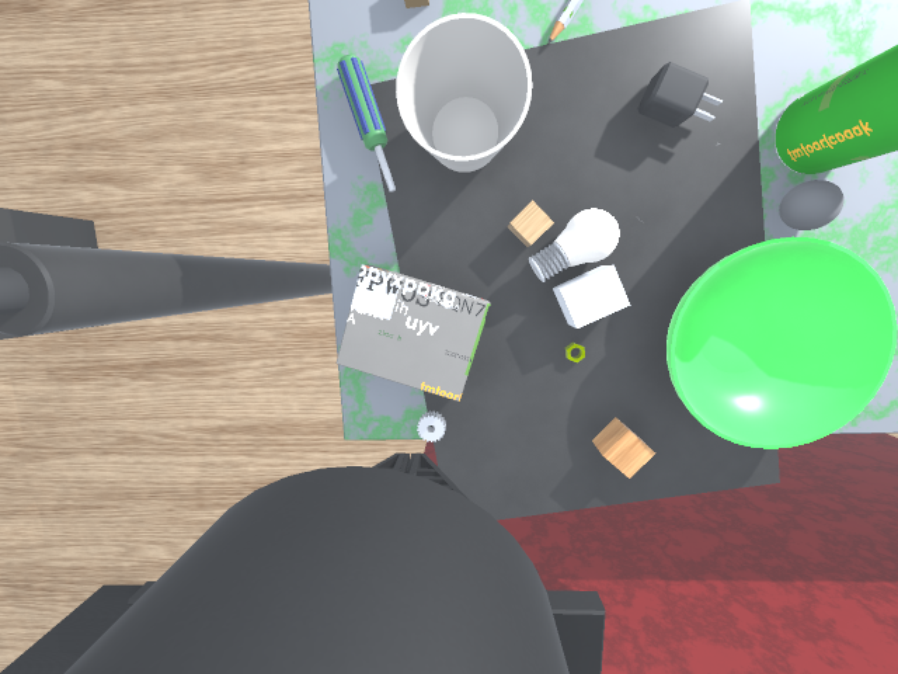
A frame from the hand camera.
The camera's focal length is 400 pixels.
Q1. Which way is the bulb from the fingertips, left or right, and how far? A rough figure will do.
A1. Centering the tool tip on the bulb calls for a sideways translation of 12 centimeters to the right.

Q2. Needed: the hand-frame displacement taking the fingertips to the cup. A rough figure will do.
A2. To land the fingertips on the cup, translate the gripper 2 centimeters to the right, 23 centimeters up and 21 centimeters forward.

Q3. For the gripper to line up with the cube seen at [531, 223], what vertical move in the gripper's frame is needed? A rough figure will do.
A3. In the wrist camera image, the vertical offset of the cube seen at [531, 223] from the gripper's pointing line is 12 centimeters up.

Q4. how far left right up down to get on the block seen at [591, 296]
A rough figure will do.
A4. Before approaching the block seen at [591, 296], the arm must first move 13 centimeters to the right and 6 centimeters up.

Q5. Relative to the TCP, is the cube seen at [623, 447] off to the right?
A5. Yes

